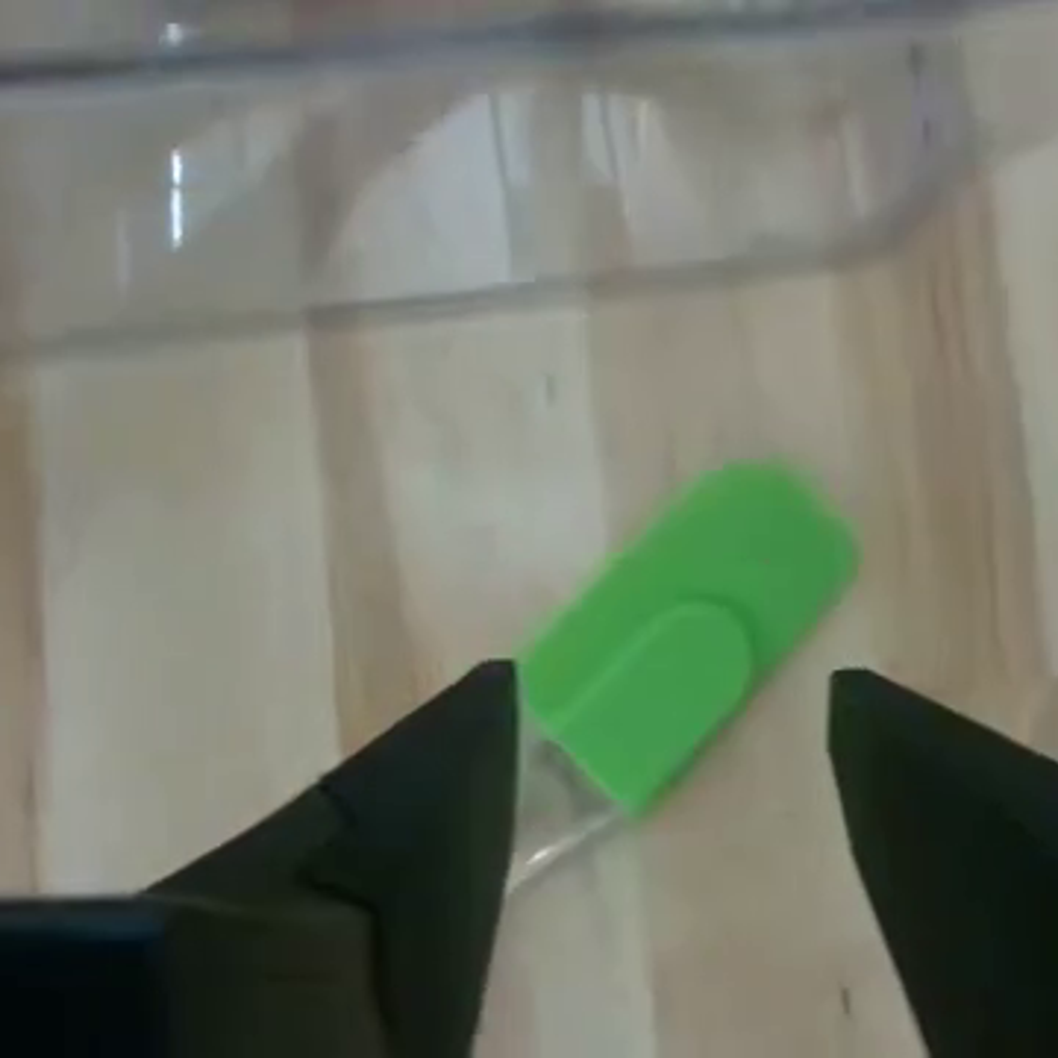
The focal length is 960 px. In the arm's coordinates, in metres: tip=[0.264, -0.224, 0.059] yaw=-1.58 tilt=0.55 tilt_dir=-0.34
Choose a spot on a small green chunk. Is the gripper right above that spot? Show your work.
Small green chunk: pixel (689, 662)
Spot straight below the gripper: (589, 704)
Error right in the picture ≈ 0.018 m
Error up in the picture ≈ 0.007 m
Picture right, in the arm's axes = (cos(yaw), sin(yaw)) = (cos(-1.58), sin(-1.58)) = (-0.009, -1.000)
Picture up, in the arm's axes = (-sin(yaw), cos(yaw)) = (1.000, -0.009)
Move = error right · picture right + error up · picture up = 0.018 · (-0.009, -1.000) + 0.007 · (1.000, -0.009) = (0.007, -0.018) m
Target = tip + move = (0.264, -0.224) + (0.007, -0.018) = (0.271, -0.242) m
Length of the move = √(0.007² + (-0.018)²) = 0.019 m
Lined up (within 0.02 m)? 0.019 < 0.02, so yes
